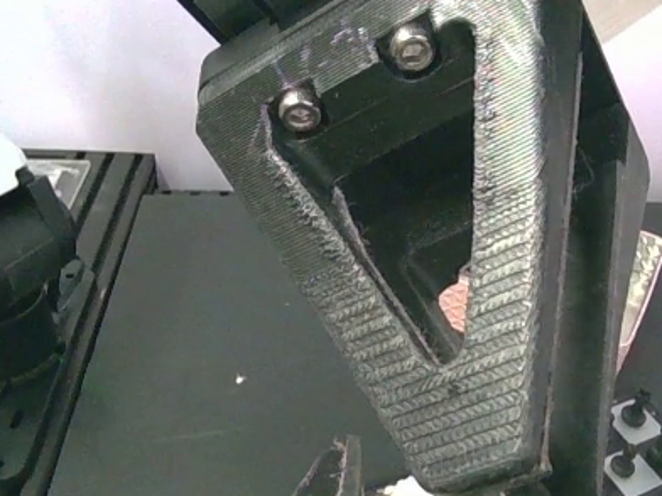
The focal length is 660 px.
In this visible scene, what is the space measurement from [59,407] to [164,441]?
0.079m

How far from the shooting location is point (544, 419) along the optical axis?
7.6 cm

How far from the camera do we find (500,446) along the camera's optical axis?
0.075 metres

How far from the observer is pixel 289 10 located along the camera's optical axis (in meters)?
0.115

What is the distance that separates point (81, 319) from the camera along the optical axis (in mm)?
532

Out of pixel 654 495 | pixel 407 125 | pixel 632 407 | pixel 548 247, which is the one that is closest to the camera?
pixel 548 247

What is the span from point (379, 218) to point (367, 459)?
0.336m

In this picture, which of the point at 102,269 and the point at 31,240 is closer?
the point at 31,240

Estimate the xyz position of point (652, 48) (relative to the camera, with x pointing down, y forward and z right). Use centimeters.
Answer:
(-21.7, 68.1, 34.7)

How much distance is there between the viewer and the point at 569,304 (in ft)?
0.350

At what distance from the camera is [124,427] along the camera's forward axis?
0.456 metres

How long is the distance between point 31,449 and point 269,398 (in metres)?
0.152

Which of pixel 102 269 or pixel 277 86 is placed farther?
pixel 102 269

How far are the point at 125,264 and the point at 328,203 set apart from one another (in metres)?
0.522

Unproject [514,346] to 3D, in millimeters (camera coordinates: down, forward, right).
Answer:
(12, 78, 22)

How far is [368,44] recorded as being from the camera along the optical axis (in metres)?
0.101

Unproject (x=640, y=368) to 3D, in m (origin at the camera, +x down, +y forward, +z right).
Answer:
(0.098, 0.512, 0.251)

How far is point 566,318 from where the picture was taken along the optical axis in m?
0.105

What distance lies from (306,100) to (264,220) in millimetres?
20

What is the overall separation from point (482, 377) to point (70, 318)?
1.630 feet

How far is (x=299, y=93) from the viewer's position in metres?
0.106

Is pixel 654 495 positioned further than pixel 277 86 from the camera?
Yes

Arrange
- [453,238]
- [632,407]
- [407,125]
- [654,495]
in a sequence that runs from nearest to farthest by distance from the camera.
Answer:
[407,125] < [453,238] < [654,495] < [632,407]
